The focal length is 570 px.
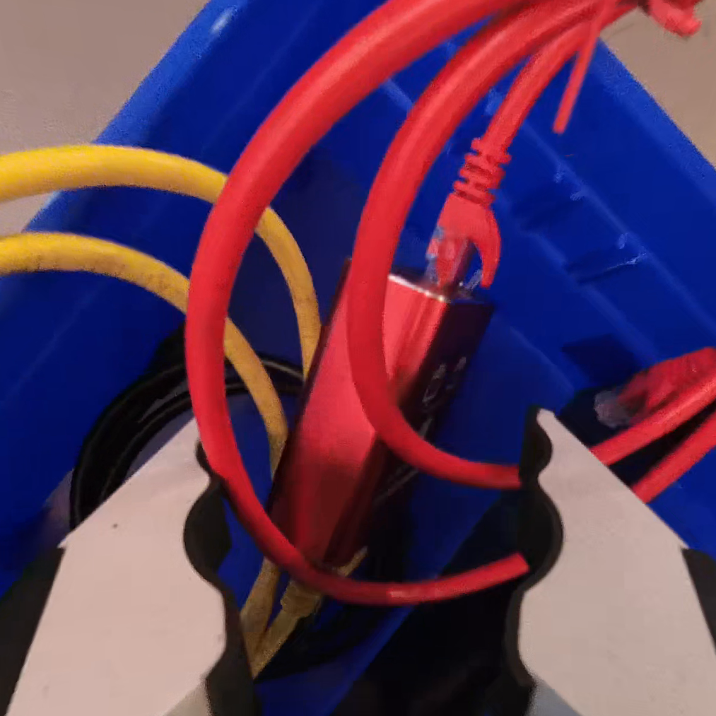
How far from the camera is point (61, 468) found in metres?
0.190

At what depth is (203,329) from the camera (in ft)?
0.300

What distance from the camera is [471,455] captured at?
21.9 centimetres

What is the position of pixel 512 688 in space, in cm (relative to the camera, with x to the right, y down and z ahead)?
(1.9, 4.1, 6.3)

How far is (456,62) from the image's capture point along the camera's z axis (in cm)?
9.4

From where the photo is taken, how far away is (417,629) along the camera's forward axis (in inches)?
7.71

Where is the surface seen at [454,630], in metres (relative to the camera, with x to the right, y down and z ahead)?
(0.032, 0.091, 0.174)

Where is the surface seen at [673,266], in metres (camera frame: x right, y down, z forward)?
(0.081, -0.022, 0.151)

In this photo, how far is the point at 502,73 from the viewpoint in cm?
9.7

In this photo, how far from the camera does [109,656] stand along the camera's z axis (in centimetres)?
6.7

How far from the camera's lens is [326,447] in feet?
0.396

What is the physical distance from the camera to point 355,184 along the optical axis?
21.7 centimetres
